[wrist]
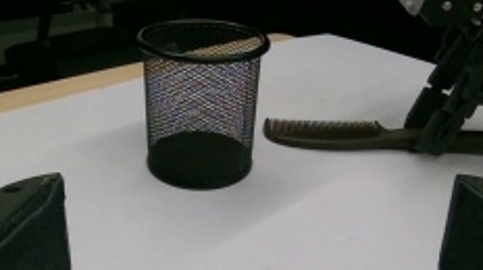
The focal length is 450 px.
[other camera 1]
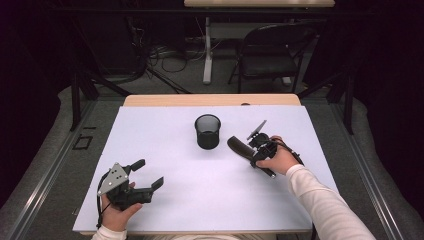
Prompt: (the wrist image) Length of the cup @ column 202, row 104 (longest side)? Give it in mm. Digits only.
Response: 127

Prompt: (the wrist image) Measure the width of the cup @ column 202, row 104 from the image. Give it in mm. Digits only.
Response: 75

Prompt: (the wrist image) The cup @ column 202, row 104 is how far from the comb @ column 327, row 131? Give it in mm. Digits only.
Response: 142

